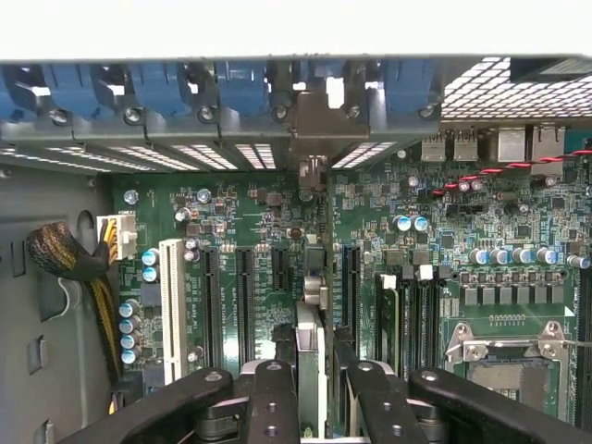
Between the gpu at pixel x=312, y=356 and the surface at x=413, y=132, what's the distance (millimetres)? 81
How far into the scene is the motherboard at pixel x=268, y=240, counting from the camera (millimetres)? 210
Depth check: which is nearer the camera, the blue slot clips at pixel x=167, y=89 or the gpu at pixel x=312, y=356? blue slot clips
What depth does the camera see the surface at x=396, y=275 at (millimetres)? 209
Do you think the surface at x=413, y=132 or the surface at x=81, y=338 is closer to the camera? surface at x=413, y=132
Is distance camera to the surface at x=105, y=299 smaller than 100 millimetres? No.
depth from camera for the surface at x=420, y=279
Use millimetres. 197
